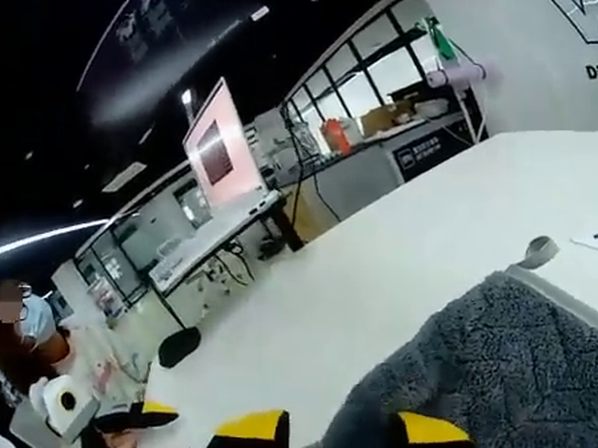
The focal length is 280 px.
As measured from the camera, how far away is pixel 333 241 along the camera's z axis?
0.551 meters

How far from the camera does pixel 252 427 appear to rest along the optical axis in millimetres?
83

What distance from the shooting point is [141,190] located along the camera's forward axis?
18.089ft

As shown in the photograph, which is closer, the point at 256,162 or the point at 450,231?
the point at 450,231

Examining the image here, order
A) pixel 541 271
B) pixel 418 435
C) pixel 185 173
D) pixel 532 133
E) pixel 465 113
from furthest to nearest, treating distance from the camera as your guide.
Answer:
pixel 185 173 > pixel 465 113 > pixel 532 133 > pixel 541 271 > pixel 418 435

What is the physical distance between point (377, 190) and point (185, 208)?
15.987 ft

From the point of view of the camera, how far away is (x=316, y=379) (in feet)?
0.784

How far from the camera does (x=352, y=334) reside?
27.3 cm

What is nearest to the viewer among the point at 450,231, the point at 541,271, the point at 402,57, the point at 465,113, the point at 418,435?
the point at 418,435

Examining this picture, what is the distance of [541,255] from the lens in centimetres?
20.7

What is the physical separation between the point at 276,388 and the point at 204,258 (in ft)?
0.839

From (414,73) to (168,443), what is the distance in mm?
3926

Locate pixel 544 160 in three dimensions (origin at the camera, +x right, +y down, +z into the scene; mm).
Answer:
(476, -163, 396)

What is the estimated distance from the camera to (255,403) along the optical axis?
0.249 meters

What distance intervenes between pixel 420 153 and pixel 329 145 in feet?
2.384

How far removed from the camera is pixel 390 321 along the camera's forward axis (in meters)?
0.259

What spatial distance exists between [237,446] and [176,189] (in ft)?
20.710

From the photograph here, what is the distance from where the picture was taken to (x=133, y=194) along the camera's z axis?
5461 mm

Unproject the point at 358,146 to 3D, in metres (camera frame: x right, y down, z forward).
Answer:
(0.434, -0.601, 2.053)

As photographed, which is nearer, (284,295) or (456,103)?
(284,295)

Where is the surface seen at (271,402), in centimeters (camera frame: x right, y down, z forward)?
(-3.4, 17.6, 24.0)

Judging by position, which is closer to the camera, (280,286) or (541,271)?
(541,271)

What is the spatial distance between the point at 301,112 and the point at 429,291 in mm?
5963
